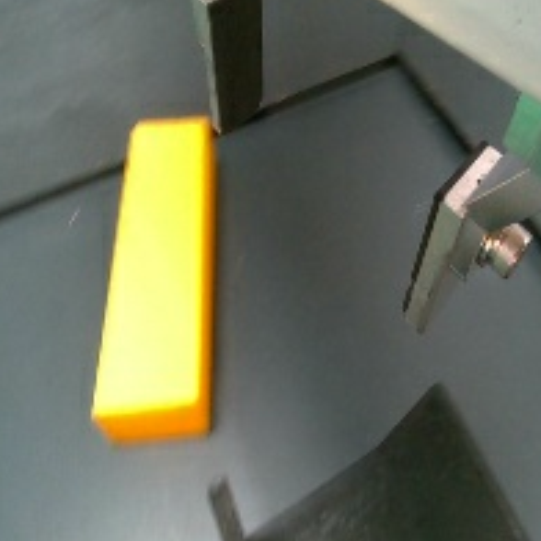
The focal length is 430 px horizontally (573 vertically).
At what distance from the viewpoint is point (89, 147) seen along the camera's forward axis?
0.984 feet

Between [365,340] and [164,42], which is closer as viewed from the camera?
[365,340]

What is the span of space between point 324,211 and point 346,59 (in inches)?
4.34

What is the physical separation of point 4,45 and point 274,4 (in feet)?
0.586

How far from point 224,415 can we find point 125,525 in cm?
6.0

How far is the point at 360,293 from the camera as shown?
0.257 meters

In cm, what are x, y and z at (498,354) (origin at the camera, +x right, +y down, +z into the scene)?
(12.8, 3.6, 23.5)

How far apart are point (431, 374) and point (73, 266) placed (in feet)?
0.724

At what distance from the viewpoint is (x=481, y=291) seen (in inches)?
10.03

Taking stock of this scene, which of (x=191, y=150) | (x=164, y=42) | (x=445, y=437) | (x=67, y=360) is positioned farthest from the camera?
(x=164, y=42)

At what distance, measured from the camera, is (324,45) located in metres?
0.332

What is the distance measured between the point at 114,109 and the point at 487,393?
269mm

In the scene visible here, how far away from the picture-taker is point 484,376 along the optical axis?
0.230 meters

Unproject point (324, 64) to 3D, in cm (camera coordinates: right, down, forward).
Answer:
(4.2, -11.9, 33.5)

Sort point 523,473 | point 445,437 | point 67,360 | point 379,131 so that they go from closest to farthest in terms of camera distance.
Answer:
point 445,437 → point 523,473 → point 67,360 → point 379,131

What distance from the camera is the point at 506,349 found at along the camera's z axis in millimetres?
236

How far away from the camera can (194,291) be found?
0.225 metres

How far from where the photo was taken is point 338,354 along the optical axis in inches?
9.44

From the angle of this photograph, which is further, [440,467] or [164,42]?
[164,42]

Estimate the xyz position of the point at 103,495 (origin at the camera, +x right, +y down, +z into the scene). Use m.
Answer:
(-0.081, 0.082, 0.211)

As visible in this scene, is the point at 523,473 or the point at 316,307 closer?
the point at 523,473

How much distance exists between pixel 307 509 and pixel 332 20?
0.265 meters

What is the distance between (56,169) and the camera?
297 millimetres
